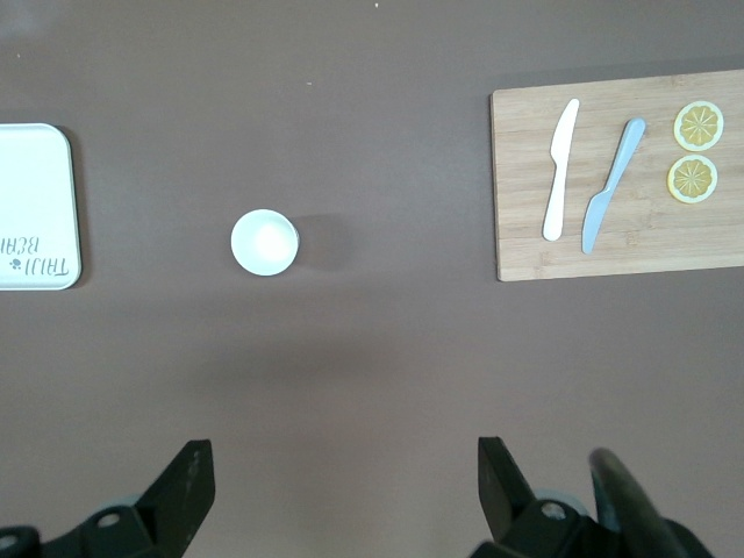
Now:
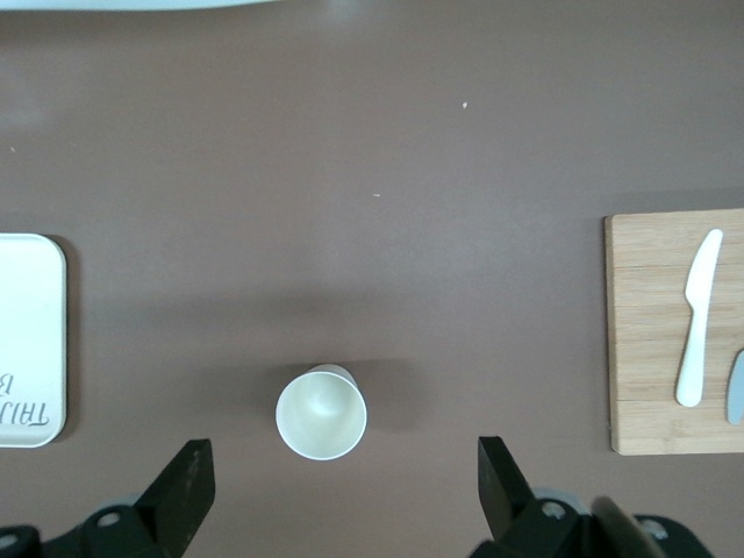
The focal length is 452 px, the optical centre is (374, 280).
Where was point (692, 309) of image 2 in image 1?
[555, 165]
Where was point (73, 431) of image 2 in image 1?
[88, 280]
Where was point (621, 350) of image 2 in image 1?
[501, 199]
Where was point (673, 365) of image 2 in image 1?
[541, 209]
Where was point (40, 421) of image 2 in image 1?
[62, 272]
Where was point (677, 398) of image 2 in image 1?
[543, 235]
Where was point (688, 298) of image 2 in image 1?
[553, 155]
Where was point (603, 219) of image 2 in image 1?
[488, 96]
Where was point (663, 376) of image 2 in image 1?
[533, 218]
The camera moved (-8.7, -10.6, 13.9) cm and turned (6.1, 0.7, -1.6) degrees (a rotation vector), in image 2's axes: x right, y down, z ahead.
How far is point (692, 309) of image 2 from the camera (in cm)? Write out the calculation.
Match in image 1: (555, 165)
Lens distortion: small
Without the rotation = (555, 165) rotated by (-6.1, -0.7, 1.6) degrees = (547, 220)
Disparity in x = 547 - 692 = -145 px
Pixels from centre = 547 - 374 = 173 px
Depth = (focal length * move right - pixels from centre * move ahead) / disparity = (452 * (-8.7) - 173 * 13.9) / (-145) = (-3932.4 - 2404.7) / (-145) = -6337.1 / (-145) = 43.7 cm
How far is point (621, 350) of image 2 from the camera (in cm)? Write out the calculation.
Match in image 1: (501, 199)
Lens distortion: small
Without the rotation = (501, 199) rotated by (-6.1, -0.7, 1.6) degrees = (495, 252)
Disparity in x = 495 - 621 = -126 px
Pixels from centre = 495 - 374 = 121 px
Depth = (focal length * move right - pixels from centre * move ahead) / disparity = (452 * (-8.7) - 121 * 13.9) / (-126) = (-3932.4 - 1681.9) / (-126) = -5614.3 / (-126) = 44.6 cm
